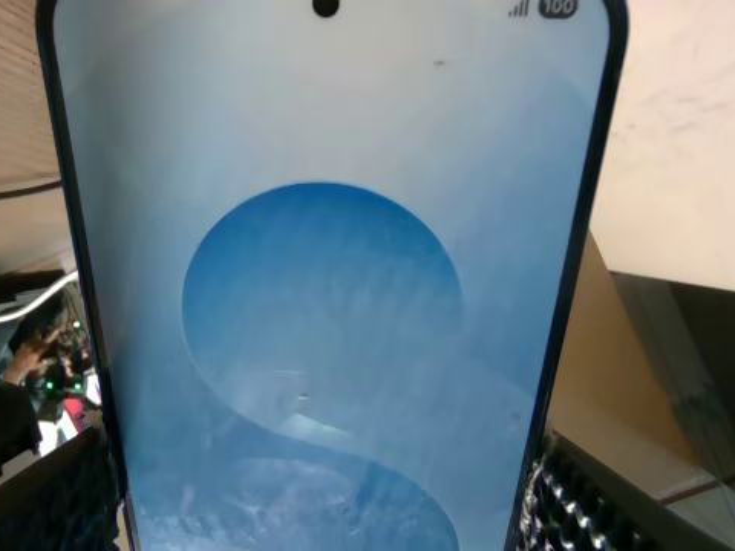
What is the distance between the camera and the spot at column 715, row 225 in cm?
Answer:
59.9
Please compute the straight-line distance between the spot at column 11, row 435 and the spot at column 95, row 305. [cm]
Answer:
46.9
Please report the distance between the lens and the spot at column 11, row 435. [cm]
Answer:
42.4
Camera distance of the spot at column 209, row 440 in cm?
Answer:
8.5
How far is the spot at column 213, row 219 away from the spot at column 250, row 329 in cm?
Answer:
1.9
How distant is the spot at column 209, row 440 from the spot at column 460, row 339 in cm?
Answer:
4.7
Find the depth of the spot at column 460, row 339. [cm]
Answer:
8.1
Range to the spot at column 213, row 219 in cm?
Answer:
7.3
